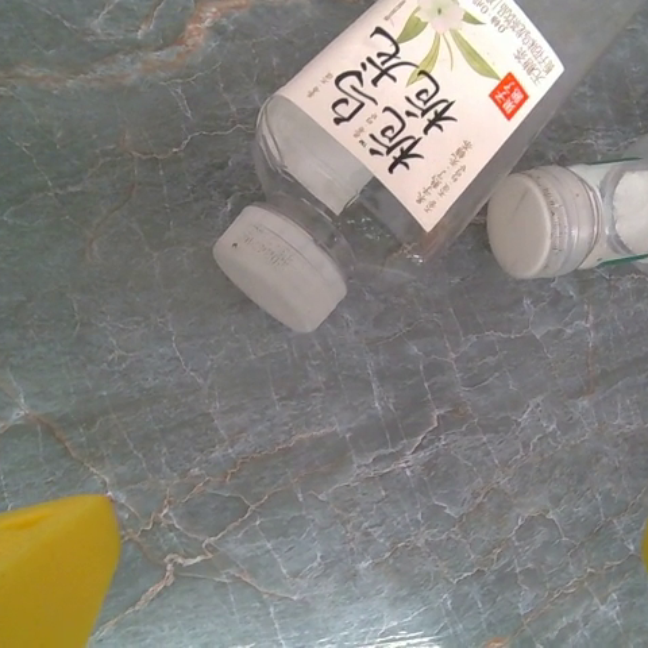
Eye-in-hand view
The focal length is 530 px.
Q: Suppose a hand passes sideways just in front of the lens, blocking the grey-white cap located at 266,253 later than the labelled bottle located at 384,147. From which side, left or right, did it enter?
1) right 2) left
A: 1) right
Q: If you extend the line from the grey-white cap located at 266,253 through the labelled bottle located at 384,147 beyond the labelled bottle located at 384,147, does it keep heading left or right horizontally?
1) left 2) right
A: 2) right
